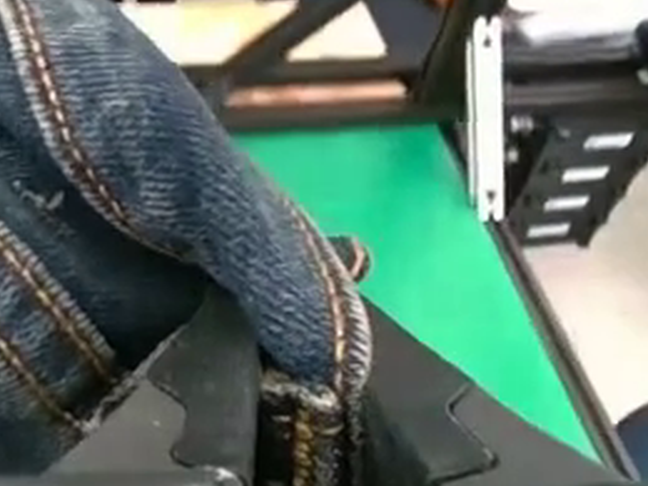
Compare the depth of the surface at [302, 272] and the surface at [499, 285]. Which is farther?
the surface at [499, 285]
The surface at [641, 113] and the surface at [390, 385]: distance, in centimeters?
76.5 centimeters
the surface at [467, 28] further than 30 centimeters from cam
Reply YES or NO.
YES
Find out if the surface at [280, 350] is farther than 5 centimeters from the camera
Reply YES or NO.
YES
